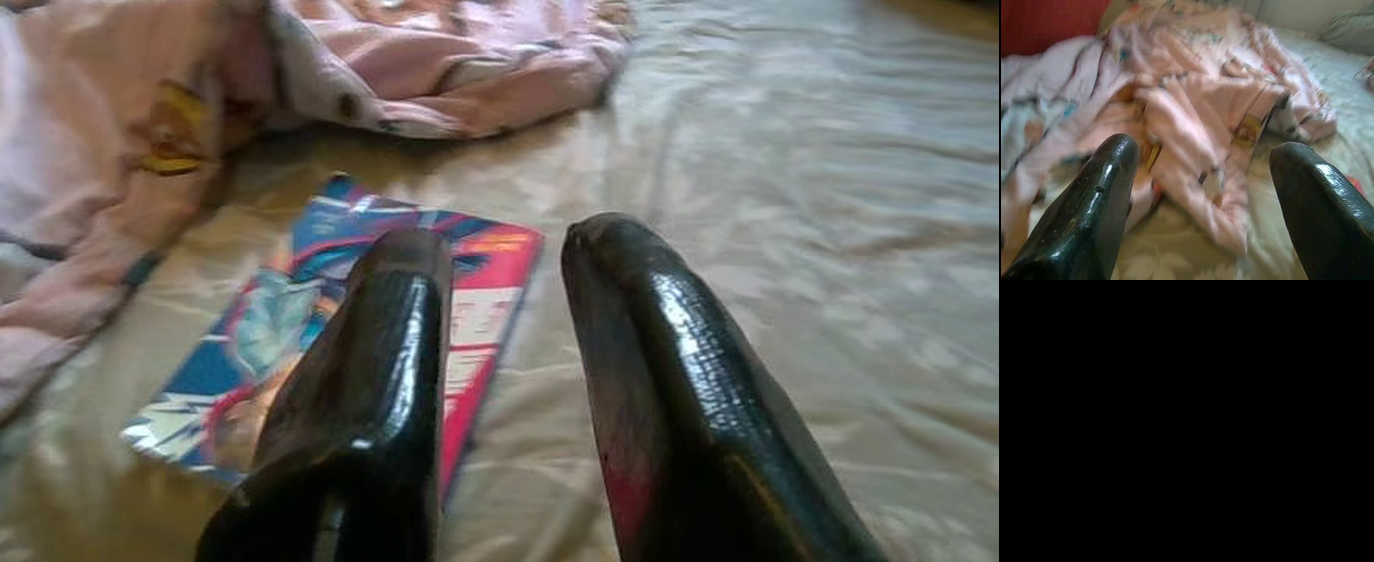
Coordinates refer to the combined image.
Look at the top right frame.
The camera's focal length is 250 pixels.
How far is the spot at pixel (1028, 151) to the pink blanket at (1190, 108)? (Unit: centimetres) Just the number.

25.7

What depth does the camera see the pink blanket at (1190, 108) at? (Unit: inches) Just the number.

17.2

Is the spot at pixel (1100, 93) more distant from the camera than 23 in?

nope

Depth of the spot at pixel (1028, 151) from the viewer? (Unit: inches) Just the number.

12.5

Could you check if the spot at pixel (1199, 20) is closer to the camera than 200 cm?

yep

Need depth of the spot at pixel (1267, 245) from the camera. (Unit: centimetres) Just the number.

33.8

